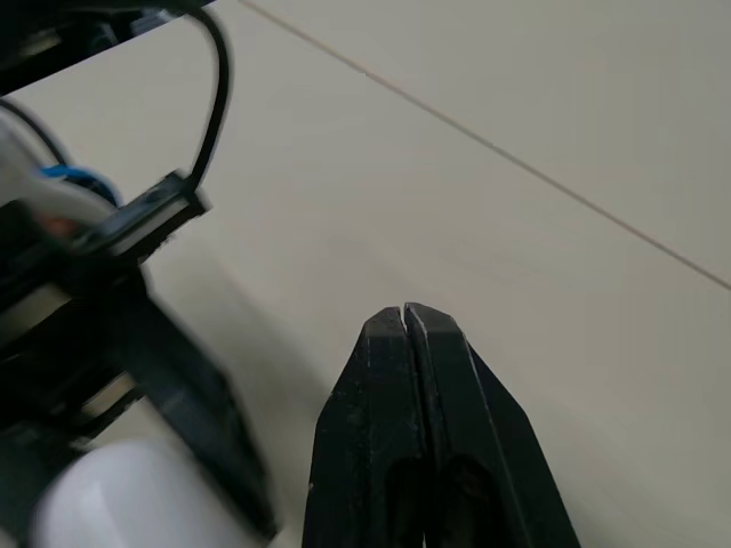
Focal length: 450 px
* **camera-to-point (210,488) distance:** 8.9 cm
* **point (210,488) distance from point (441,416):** 5.5 cm
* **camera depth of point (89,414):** 12.6 cm
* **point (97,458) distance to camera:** 8.7 cm
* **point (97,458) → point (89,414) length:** 4.7 cm
